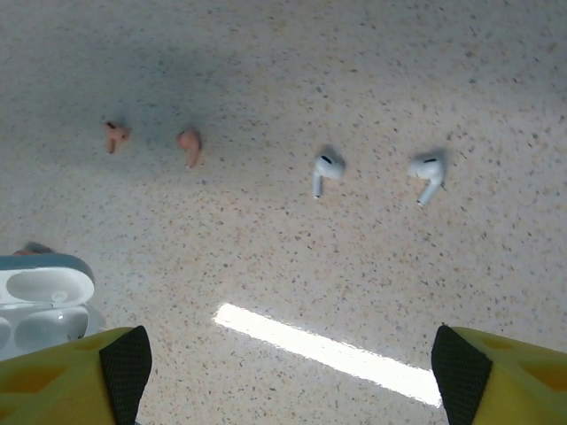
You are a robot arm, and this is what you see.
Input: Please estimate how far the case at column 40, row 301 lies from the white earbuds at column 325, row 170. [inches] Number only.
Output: 7.1
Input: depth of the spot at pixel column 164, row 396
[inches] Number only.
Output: 13.1
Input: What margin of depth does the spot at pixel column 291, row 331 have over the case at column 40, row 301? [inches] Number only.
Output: 5.7
